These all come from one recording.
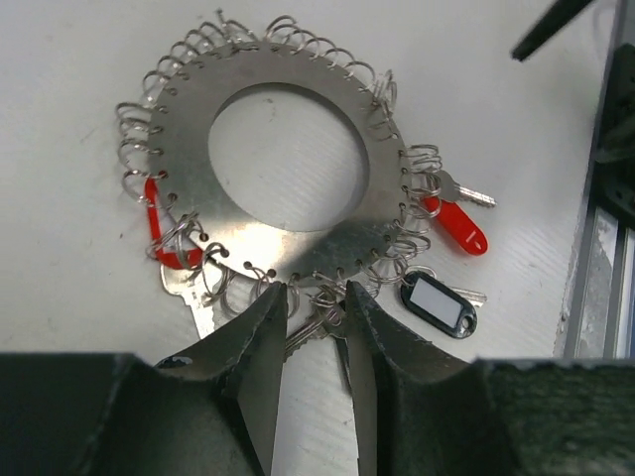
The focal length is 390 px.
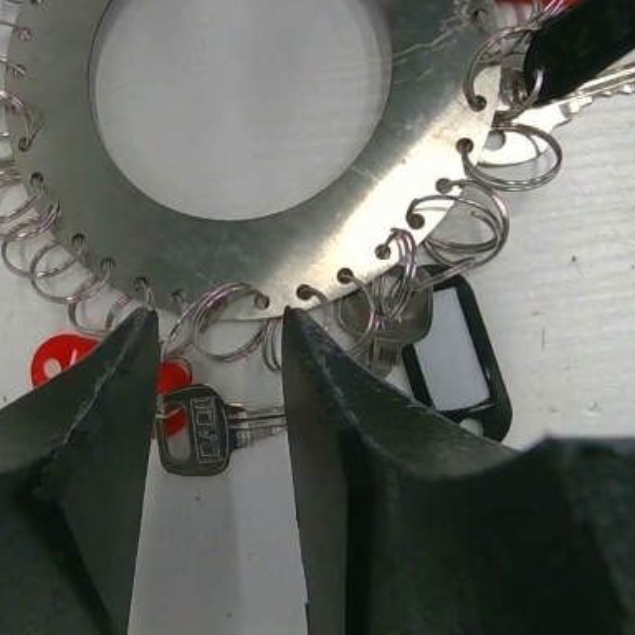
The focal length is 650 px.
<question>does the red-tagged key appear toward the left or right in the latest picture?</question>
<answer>left</answer>
